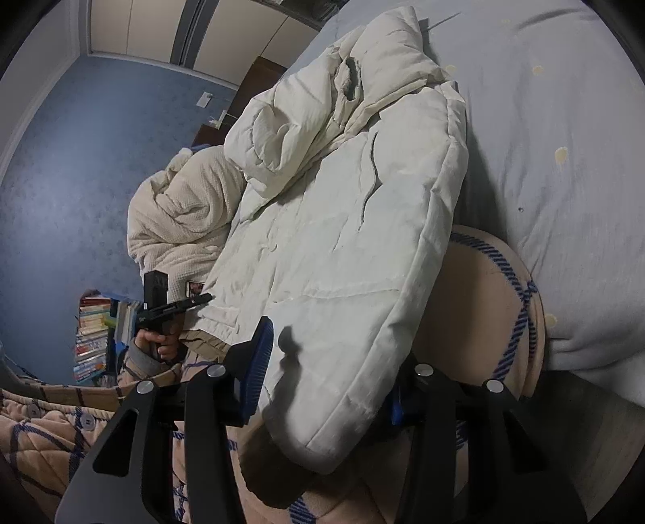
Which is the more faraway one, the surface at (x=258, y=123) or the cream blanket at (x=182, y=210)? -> The cream blanket at (x=182, y=210)
